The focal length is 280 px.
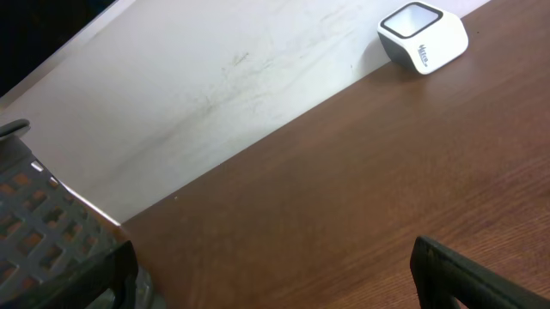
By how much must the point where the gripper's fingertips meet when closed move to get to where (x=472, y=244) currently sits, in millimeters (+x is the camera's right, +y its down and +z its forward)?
(164, 40, 134)

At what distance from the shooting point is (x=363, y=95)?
532mm

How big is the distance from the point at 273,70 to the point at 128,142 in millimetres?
374

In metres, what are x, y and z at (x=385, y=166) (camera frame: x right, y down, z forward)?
(0.140, 0.015, 0.355)

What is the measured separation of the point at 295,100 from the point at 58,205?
46.0 cm

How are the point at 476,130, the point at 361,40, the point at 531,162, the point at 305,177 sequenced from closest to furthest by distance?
the point at 531,162, the point at 476,130, the point at 305,177, the point at 361,40

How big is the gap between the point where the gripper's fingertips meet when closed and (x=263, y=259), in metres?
0.276

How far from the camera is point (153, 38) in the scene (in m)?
0.539

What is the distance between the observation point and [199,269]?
0.412 metres

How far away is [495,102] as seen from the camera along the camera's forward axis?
13.04 inches

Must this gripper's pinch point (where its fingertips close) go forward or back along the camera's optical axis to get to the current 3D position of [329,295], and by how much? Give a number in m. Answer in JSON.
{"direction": "forward", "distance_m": 0.171}

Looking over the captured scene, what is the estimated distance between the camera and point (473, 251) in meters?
0.225

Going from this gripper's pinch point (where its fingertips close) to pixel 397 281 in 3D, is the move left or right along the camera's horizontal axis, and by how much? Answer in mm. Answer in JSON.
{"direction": "right", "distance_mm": 107}

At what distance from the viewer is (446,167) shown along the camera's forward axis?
0.989 feet

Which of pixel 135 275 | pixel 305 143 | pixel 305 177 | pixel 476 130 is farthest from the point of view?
pixel 305 143

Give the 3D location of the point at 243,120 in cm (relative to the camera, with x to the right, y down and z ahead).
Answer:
(-7.3, -7.9, 63.4)

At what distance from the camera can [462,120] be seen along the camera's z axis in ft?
1.116

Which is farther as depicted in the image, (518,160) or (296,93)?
(296,93)

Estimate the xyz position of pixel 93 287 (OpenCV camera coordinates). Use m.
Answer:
(-0.048, 0.035, 0.073)

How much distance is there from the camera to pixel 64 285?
0.212 feet

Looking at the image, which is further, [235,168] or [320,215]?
[235,168]

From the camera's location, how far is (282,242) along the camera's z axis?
1.173 feet

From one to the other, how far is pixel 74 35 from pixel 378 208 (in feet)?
2.058

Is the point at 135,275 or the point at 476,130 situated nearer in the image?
the point at 135,275

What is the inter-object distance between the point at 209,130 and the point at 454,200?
504mm

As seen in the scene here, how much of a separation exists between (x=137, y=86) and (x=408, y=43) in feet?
1.714
